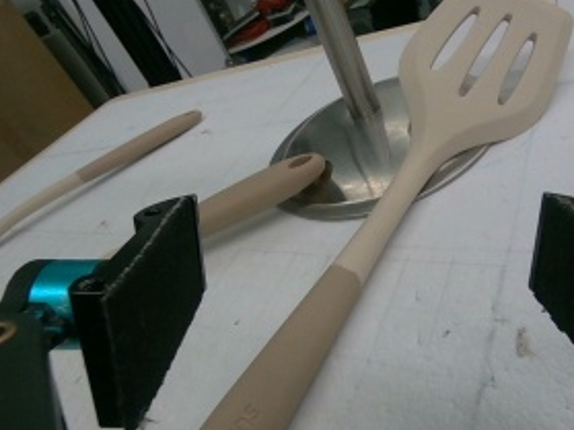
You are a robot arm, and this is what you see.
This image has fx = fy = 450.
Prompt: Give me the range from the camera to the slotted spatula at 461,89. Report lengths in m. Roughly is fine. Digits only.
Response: 0.23

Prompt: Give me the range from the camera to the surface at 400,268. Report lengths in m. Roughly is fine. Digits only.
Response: 0.19

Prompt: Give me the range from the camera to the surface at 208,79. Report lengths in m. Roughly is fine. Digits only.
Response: 0.55

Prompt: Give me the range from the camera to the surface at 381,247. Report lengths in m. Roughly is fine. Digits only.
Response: 0.19

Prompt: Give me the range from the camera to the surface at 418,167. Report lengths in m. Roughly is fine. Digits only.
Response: 0.21

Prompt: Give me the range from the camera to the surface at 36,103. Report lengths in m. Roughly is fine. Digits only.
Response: 1.87

